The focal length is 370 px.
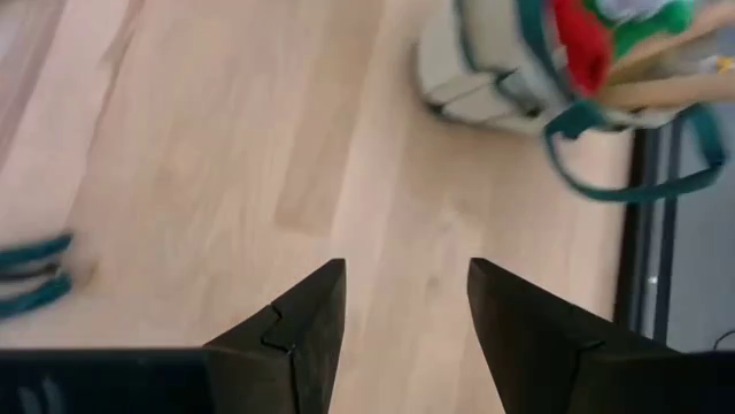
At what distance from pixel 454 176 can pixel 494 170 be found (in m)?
0.044

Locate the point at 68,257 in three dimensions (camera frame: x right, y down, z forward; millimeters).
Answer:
(-216, 35, 261)

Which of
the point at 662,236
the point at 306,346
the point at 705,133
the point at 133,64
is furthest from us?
the point at 662,236

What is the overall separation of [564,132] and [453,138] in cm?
12.3

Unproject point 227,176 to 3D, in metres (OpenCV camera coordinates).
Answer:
(-0.113, -0.025, 0.294)

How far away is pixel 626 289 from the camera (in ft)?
1.208

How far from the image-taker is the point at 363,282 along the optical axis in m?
0.312

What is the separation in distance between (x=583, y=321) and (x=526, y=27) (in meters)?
0.206

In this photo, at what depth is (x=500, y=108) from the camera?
275mm

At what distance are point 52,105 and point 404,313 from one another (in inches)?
12.44

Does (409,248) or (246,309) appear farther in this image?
(409,248)

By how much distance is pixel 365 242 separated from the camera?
1.039ft

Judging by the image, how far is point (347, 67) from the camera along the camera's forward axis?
32.9cm

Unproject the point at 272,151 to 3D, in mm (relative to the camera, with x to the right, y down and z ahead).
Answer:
(-80, -47, 305)

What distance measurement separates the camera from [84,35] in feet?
0.914

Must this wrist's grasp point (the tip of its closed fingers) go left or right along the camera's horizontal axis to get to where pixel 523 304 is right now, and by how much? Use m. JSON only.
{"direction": "right", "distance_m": 0.020}

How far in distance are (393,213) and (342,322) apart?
0.231 metres

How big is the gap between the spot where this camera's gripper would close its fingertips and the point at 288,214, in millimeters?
209

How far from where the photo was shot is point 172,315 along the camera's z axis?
0.273 metres

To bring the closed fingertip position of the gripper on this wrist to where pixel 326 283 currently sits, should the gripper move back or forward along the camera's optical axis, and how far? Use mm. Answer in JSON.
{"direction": "back", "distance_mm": 23}

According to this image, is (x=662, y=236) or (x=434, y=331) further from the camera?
(x=662, y=236)

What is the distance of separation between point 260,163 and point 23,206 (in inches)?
6.48

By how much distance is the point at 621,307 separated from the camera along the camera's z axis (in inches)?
14.42

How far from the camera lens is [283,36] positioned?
31.8cm

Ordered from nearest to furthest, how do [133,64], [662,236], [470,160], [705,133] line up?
[705,133] → [133,64] → [470,160] → [662,236]

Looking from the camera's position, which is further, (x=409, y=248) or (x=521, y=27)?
(x=409, y=248)

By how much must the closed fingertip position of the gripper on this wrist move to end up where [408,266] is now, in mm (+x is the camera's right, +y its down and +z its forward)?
(23, 32, 214)
